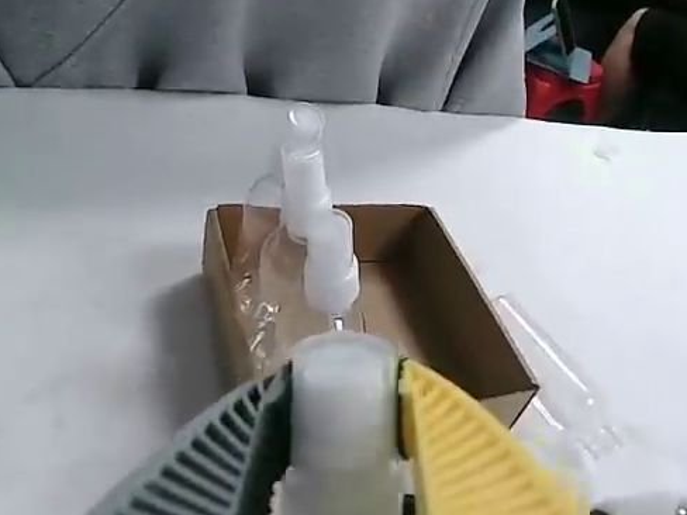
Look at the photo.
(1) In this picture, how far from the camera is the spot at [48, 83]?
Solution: About 49.5 centimetres
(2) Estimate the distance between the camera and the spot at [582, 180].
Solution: About 57.9 centimetres
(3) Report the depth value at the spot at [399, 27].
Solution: About 56.2 centimetres
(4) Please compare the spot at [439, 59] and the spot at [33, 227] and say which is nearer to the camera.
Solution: The spot at [33, 227]
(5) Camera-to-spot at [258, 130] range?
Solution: About 52.0 centimetres
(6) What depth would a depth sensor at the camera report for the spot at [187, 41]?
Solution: About 49.8 centimetres
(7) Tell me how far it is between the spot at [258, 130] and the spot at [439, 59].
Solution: About 19.4 centimetres
